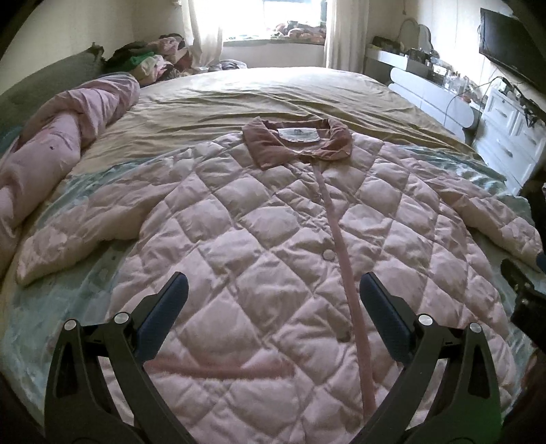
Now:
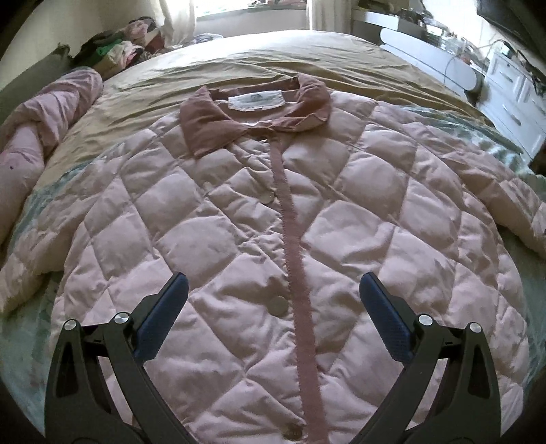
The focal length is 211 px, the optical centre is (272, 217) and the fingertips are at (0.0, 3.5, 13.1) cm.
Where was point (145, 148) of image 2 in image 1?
[216, 156]
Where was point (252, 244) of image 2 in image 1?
[309, 222]
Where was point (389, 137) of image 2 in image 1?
[390, 167]
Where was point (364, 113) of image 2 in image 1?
[375, 150]
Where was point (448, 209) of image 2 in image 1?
[428, 212]
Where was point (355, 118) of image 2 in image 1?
[368, 153]
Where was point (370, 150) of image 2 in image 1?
[377, 175]
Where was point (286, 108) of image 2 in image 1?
[321, 142]
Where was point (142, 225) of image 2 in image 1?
[224, 208]
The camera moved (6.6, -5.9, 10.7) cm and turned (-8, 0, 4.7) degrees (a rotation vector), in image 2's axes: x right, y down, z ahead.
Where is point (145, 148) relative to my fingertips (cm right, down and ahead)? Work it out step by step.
Match in image 1: (216, 156)
Lens distortion: too large to triangulate
Depth ~ 25.5 cm
Right of the camera ~ -18.6 cm
Down from the camera ~ -10.1 cm
From the fingertips = (right, down, depth) - fingertips = (-18.6, -10.1, 25.5) - (0.0, 3.5, 13.1) = (-18.6, -13.6, 12.4) cm
Would closing now pinch that exact spot? no
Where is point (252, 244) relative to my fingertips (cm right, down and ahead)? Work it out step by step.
Match in image 1: (309, 222)
Lens distortion: small
Without the rotation = (309, 222) rotated by (8, 0, -4.7) degrees = (308, 189)
Shift in x = 308 - 252 = 56 px
Pixels from centre = 308 - 272 = 36 px
Depth = (focal length * move right - pixels from centre * move ahead) / shift = (211 * 6.6 - 36 * 10.7) / 56 = (1392.6 - 385.2) / 56 = 1007.4 / 56 = 18.0 cm
Right of the camera ~ -1.8 cm
Down from the camera ~ 2.4 cm
From the fingertips = (right, down, depth) - fingertips = (-1.8, 2.4, 18.0) - (0.0, 3.5, 13.1) = (-1.8, -1.1, 4.9) cm
Would closing now pinch that exact spot? no
